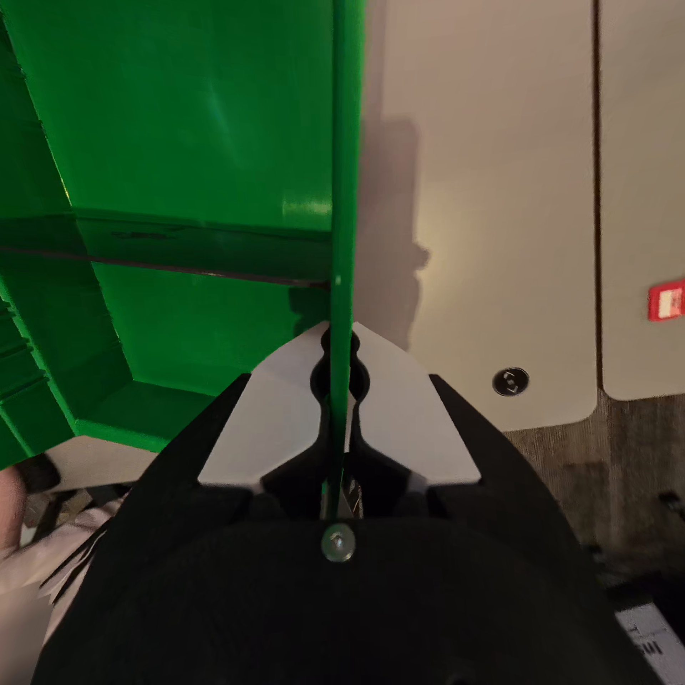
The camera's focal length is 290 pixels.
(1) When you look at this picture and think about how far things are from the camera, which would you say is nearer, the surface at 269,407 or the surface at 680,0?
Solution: the surface at 269,407
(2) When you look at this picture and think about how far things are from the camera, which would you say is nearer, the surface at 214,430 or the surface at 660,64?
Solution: the surface at 214,430
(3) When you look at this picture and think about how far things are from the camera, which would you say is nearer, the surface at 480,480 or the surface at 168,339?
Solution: the surface at 480,480
